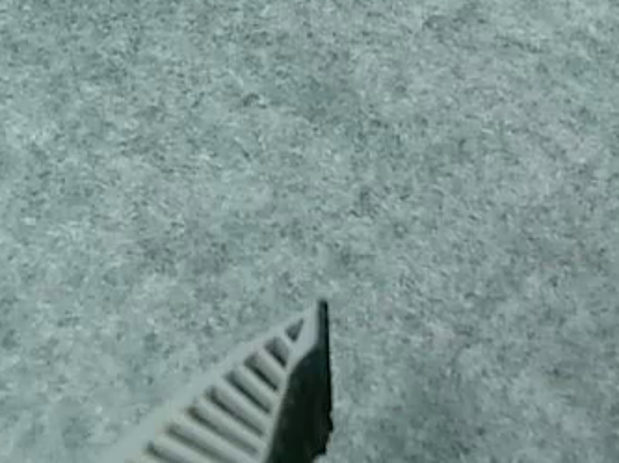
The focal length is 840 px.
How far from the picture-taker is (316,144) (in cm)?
20.9

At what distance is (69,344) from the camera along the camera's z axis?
0.605ft

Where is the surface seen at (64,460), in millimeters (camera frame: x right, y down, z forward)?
(-47, 44, 174)

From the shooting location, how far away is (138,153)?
0.677 ft

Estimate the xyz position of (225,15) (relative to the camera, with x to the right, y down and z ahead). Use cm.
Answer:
(-2.2, -5.8, 22.6)

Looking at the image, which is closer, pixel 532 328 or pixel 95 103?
pixel 532 328

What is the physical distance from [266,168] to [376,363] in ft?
0.18

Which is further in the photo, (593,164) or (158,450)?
(593,164)

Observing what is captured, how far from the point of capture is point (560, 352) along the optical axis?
0.19 metres

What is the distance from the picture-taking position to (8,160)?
204 millimetres

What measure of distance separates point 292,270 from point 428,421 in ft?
0.15

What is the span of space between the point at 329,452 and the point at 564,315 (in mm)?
62

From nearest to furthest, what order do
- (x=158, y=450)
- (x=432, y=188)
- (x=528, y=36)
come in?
1. (x=158, y=450)
2. (x=432, y=188)
3. (x=528, y=36)

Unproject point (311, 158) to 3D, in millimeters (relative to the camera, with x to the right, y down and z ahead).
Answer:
(0, -18, 207)

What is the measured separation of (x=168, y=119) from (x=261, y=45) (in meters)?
0.03

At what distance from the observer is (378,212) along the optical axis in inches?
7.90

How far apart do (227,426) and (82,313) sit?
0.10 meters

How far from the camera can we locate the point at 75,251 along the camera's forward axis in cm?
19.4

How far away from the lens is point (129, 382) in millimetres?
181

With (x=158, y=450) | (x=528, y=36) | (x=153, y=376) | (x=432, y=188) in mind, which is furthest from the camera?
(x=528, y=36)

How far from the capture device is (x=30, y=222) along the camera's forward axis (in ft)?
0.65

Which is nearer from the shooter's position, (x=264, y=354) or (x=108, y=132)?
(x=264, y=354)
